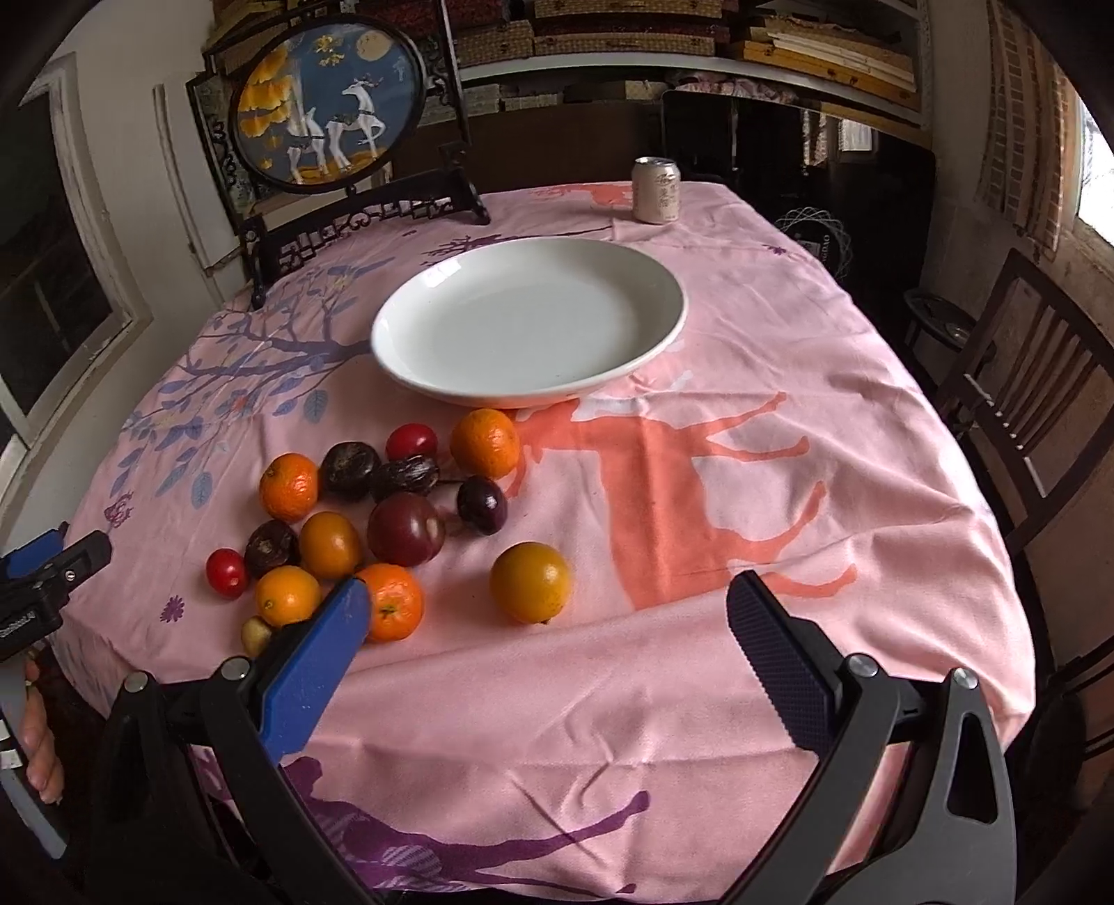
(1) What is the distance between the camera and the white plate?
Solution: 34.5 cm
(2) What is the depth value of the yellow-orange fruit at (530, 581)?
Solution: 17.7 cm
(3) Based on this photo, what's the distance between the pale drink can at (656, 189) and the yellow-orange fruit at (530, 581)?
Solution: 51.9 cm
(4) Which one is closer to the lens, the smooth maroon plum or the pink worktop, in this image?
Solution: the pink worktop
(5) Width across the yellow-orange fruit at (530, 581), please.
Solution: 3.6 cm
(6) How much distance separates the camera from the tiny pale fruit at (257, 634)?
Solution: 16.7 cm
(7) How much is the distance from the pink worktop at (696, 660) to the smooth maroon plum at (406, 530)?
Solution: 14.6 cm
